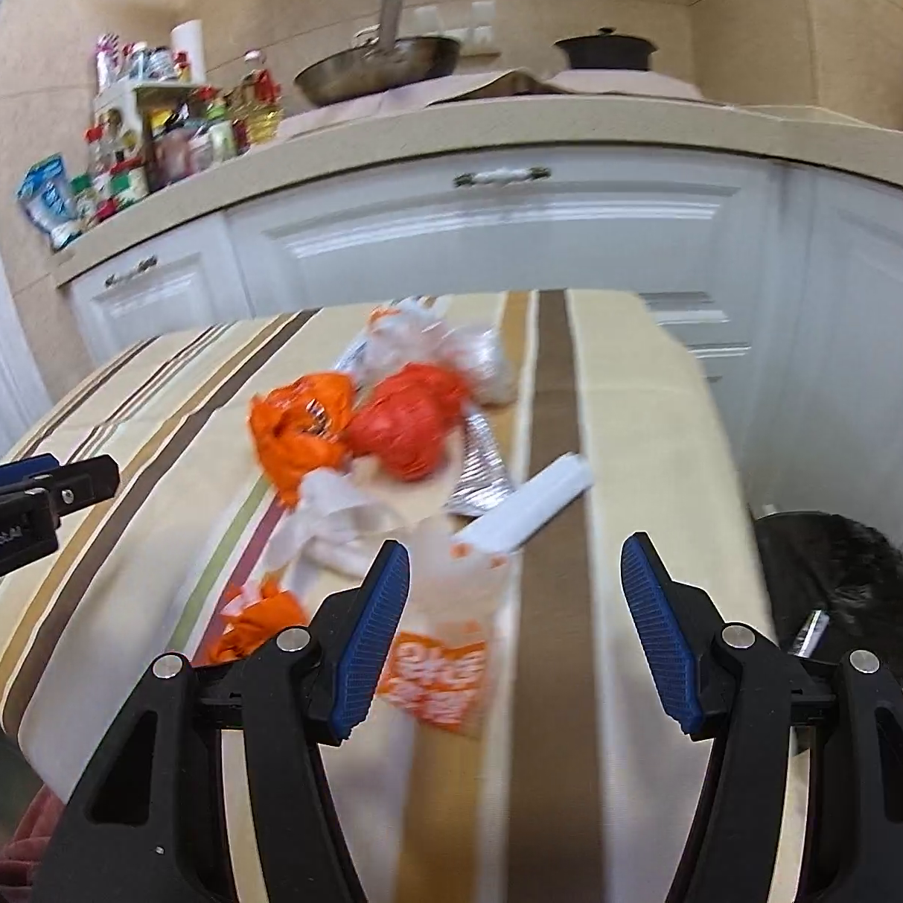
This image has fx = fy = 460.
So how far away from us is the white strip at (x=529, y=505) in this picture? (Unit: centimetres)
Around 19.9 cm
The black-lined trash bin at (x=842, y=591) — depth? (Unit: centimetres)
Around 43.2 cm
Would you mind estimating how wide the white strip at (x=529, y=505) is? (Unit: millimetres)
Around 21 mm
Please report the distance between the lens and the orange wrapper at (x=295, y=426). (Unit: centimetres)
Around 22.9 cm
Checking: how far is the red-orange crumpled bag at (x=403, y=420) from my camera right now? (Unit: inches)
Around 8.4 in
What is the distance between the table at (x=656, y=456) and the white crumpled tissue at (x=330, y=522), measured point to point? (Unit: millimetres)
Around 163 mm
